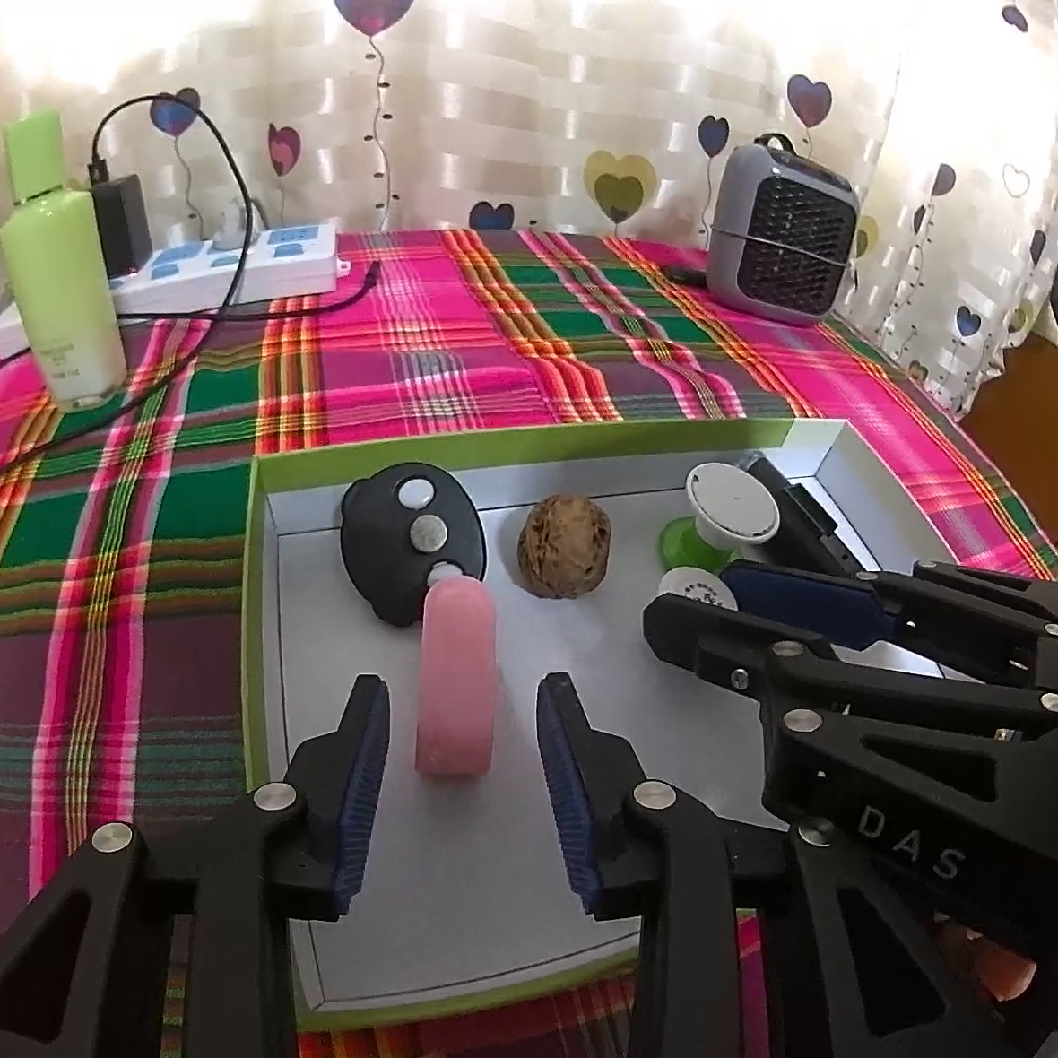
Input: how wide is the walnut at column 565, row 545, more than 2 inches? Write 1 for yes and 0 for no.
Output: 0
Input: Please compare the small grey heater at column 785, row 236 and the walnut at column 565, row 545 and say which is nearer to the camera.
Output: the walnut
Input: What is the maximum extent of the pink clip at column 455, row 677? Measure in inches. Spell it out.
Output: two inches
Input: Which is closer to where the photo was taken from, the charger at column 125, row 224 or the green bottle at column 59, row 281?
Output: the green bottle
Input: Now determine: the black oval fob at column 411, row 542 or the pink clip at column 455, row 677, which is farther from the camera?
Output: the black oval fob
Input: How long would a straight line from the green bottle at column 59, row 281 to the pink clip at column 455, row 677 be? Measure in inches. Spell it out.
Output: nine inches
